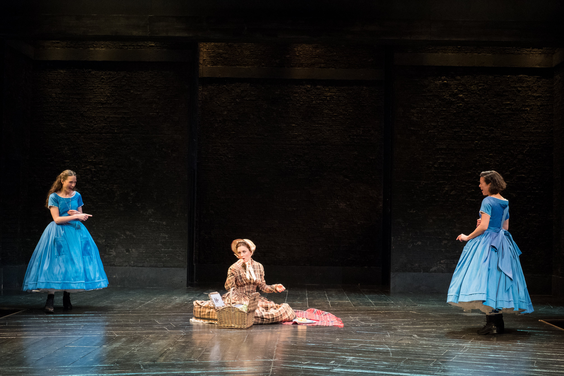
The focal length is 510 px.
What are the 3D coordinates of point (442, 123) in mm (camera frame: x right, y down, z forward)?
(2613, -1053, 8281)

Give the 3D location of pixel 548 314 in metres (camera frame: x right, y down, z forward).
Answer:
(3.21, 1.53, 6.11)

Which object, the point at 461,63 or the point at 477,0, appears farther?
the point at 461,63

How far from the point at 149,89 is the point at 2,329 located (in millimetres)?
4776

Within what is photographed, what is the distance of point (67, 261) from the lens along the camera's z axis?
5.73 metres

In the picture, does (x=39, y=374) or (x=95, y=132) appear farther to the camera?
(x=95, y=132)

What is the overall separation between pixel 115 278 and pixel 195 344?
4.56 metres

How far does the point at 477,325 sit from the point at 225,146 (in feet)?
17.9

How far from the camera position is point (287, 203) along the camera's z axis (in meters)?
9.24

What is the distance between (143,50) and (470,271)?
20.7 feet

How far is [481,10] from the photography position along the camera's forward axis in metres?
6.82

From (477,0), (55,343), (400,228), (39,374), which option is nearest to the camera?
(39,374)

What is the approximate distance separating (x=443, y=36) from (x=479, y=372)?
4.89m

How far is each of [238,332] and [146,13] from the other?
4.66 metres

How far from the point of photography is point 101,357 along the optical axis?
147 inches

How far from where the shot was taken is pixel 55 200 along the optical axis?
19.1ft

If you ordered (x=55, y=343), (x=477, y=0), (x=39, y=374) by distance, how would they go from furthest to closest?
1. (x=477, y=0)
2. (x=55, y=343)
3. (x=39, y=374)

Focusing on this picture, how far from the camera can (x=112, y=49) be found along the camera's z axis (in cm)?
850

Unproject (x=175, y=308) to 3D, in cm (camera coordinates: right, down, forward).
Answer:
(-127, 145, 608)

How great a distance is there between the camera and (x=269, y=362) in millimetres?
3637

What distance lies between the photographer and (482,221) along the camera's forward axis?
4.86 m

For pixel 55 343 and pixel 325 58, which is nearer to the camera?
pixel 55 343

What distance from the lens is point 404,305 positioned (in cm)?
662
